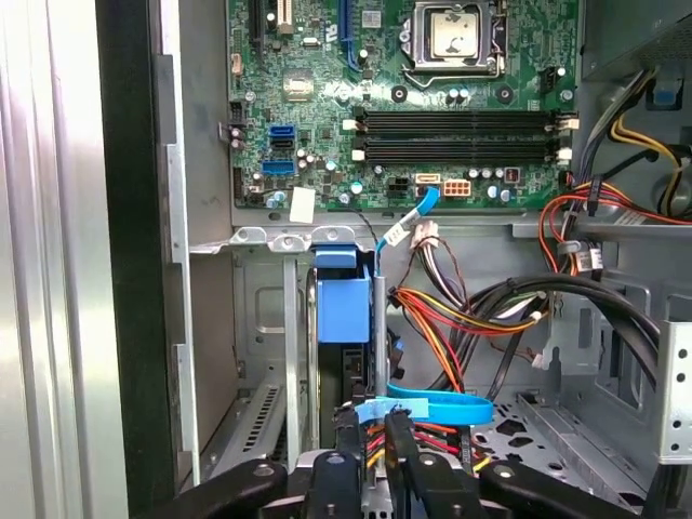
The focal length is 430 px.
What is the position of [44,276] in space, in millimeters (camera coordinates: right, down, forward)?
(-240, 9, 337)

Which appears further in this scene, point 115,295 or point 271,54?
point 271,54

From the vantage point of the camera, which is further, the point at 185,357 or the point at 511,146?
the point at 511,146

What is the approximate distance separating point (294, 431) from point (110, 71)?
159 mm

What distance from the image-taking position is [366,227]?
1.059ft

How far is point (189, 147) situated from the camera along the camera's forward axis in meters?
0.239

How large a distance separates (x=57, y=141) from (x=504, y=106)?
338 millimetres

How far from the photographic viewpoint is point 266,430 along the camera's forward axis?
10.10 inches

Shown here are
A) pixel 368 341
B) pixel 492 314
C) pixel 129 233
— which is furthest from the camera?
pixel 492 314

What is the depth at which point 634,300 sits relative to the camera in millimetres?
244

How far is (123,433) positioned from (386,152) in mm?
232

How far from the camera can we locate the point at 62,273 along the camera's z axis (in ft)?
1.105

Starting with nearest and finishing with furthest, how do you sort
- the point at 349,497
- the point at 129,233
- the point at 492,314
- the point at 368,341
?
the point at 349,497 < the point at 129,233 < the point at 368,341 < the point at 492,314

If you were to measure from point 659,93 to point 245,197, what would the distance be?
0.315 metres

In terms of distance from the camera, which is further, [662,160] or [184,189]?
[662,160]

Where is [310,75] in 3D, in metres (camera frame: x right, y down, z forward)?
(-0.025, -0.135, 0.304)

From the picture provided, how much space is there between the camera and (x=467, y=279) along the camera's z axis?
331 mm

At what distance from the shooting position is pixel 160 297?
0.527 feet

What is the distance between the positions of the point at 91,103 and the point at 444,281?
0.981 feet

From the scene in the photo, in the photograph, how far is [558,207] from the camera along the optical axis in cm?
31.2

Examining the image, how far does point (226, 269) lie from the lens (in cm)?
31.3

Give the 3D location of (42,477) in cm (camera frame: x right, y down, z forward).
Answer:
(-25.3, 17.7, 35.2)

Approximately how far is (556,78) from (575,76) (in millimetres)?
25
